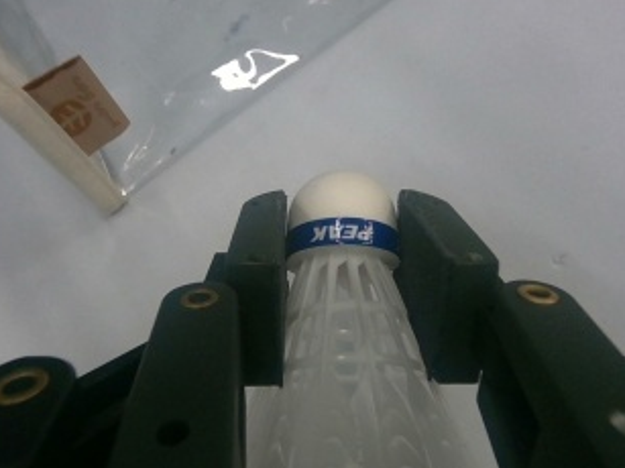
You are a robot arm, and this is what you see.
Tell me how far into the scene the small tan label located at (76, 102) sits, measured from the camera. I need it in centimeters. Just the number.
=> 12.7
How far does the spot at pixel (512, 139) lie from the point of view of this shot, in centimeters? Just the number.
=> 15.4
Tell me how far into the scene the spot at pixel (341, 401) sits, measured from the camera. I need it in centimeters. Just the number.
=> 7.5
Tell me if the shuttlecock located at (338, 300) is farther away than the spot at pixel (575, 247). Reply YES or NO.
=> NO.
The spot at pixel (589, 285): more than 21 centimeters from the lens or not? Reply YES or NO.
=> NO.
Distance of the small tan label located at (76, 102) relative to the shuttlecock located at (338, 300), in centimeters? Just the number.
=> 9.7
